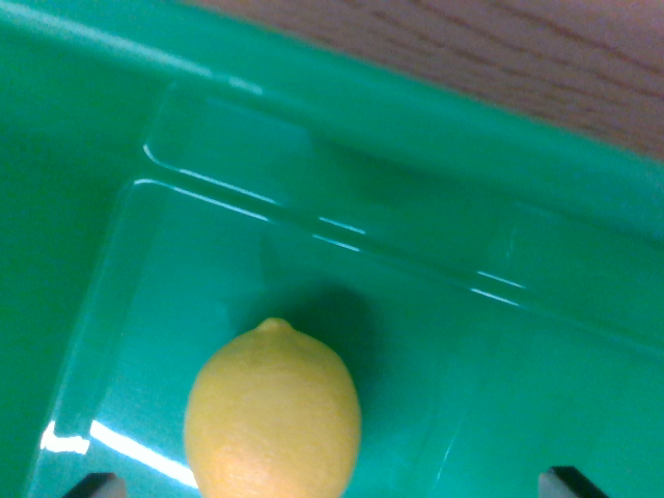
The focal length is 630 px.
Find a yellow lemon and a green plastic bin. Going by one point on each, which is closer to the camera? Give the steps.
Yellow lemon: at (273, 422), depth ≈ 17.4 cm
Green plastic bin: at (211, 175), depth ≈ 21.8 cm
Compare the depths: 17.4 < 21.8
Answer: yellow lemon
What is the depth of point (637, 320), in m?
0.219
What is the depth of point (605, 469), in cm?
22.4
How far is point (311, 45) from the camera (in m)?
0.222
